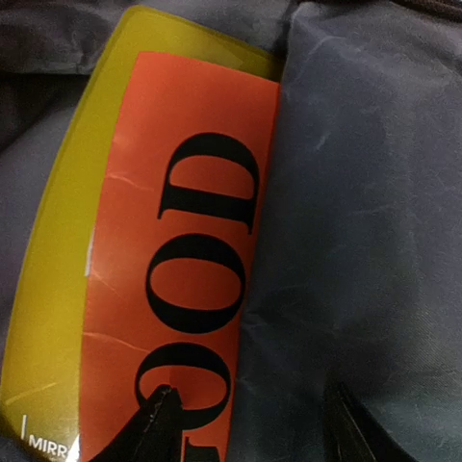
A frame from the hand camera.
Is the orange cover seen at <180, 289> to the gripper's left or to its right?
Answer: Left.
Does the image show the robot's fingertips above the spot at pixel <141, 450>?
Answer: Yes.
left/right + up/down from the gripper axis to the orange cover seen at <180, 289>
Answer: Left: 2.5 cm, then up: 2.9 cm.
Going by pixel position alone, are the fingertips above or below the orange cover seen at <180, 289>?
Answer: Below.
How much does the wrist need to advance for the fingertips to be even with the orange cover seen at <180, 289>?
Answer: 1.8 cm.
